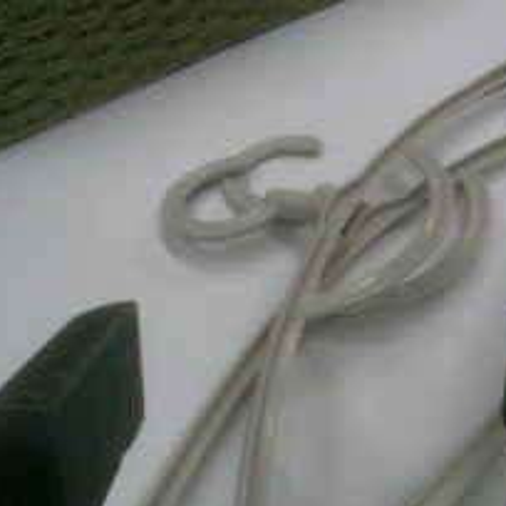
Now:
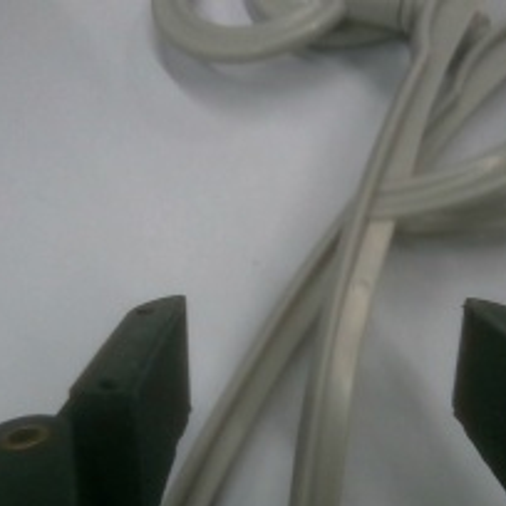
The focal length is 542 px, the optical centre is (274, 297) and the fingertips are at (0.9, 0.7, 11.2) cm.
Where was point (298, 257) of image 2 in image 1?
[242, 348]
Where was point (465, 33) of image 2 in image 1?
[352, 213]
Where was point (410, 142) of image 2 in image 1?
[315, 274]
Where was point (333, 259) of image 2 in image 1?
[265, 342]
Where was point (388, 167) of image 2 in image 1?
[300, 290]
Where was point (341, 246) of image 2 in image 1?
[270, 333]
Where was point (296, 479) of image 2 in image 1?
[238, 492]
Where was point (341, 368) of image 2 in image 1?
[270, 411]
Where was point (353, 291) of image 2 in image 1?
[280, 357]
